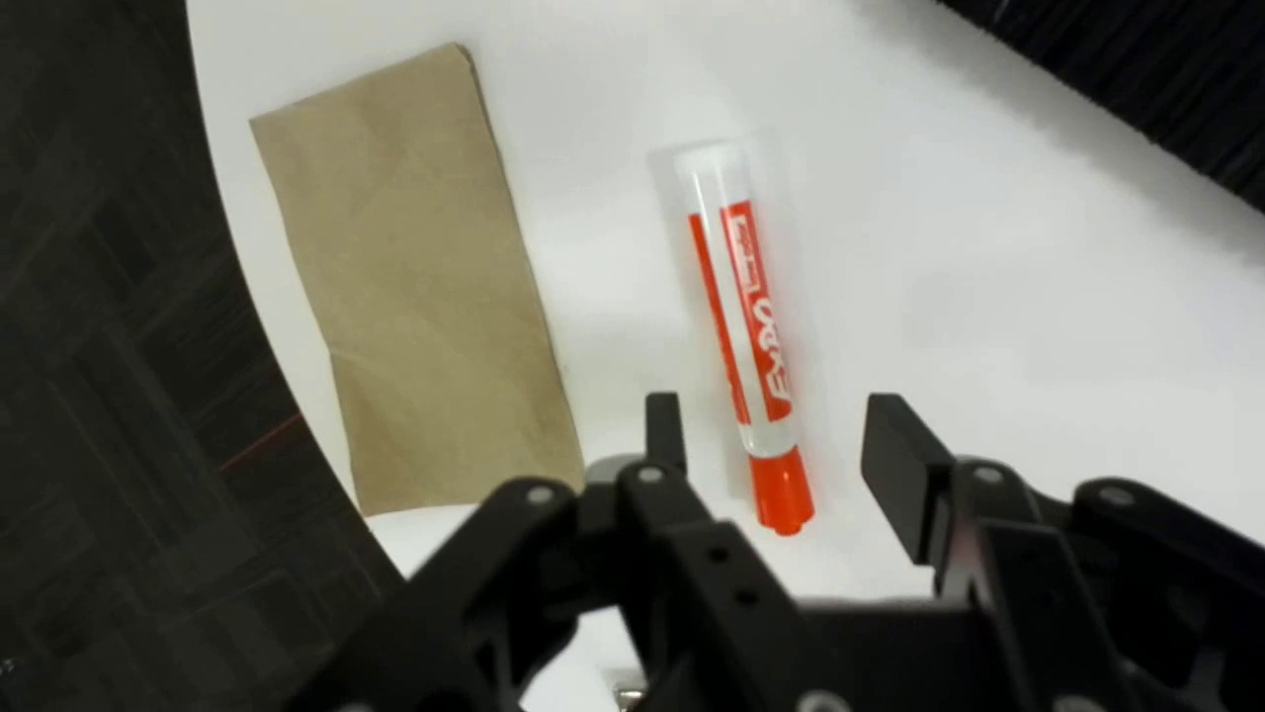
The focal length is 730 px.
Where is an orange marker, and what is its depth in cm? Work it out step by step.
Position in the image: (714, 174)
Endpoints: (706, 146), (797, 531)
Size in pixels = sqrt((797 - 706)**2 + (531 - 146)**2) = 396 px
Real size ~ 11.7 cm
Depth = focal length * real size / size in pixels = 730 * 11.7 / 396 = 21.6 cm
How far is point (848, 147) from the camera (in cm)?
18.7
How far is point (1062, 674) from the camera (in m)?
0.073
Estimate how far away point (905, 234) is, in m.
0.189
